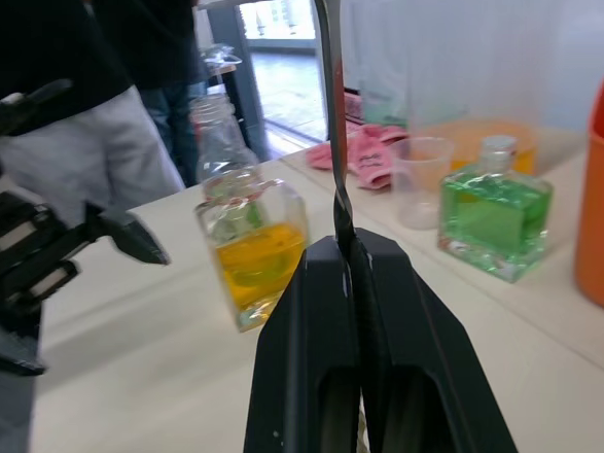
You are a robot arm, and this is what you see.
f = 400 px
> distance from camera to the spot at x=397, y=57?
Roughly 56.2 cm.
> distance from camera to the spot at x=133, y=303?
Roughly 44.0 cm.
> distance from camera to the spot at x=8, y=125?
Roughly 20.9 cm.
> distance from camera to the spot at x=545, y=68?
Roughly 46.2 cm.
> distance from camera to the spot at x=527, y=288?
Roughly 37.2 cm.
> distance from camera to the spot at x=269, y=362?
Roughly 6.3 cm.
